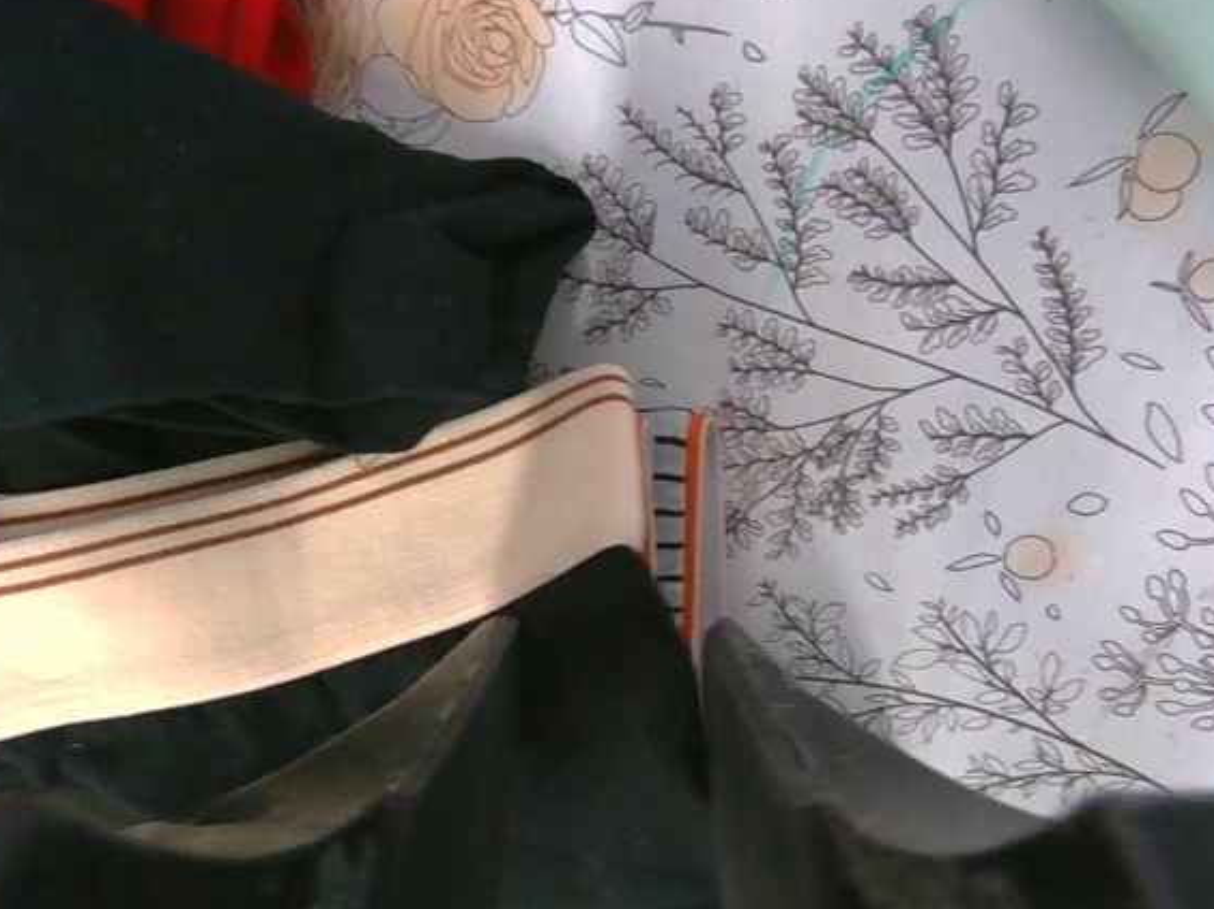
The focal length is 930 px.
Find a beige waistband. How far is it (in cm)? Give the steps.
Location: (172, 587)
Opposite edges: (208, 462), (249, 690)
Size in pixels = sqrt((249 - 208)^2 + (690 - 462)^2) = 232 px
Actual size ≈ 3.9 cm
Depth = focal length * actual size / size in pixels = 930 * 3.9 / 232 = 15.6 cm
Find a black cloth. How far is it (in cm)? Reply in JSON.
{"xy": [78, 269], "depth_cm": 12.8}
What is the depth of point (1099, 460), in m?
0.16
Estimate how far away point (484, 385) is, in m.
0.14
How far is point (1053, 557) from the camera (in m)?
0.17
